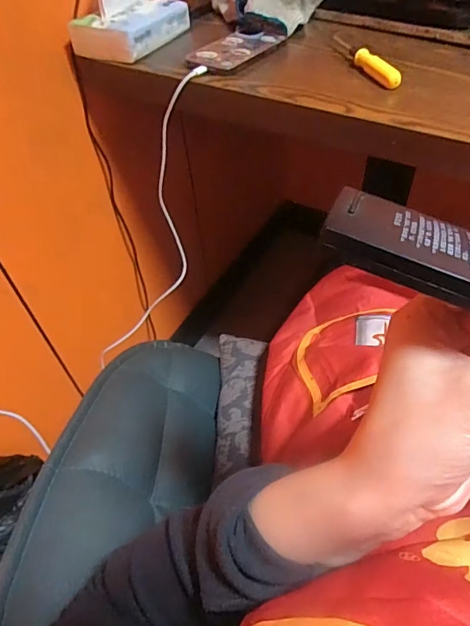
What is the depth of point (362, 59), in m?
0.54
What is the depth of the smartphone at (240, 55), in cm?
56.5
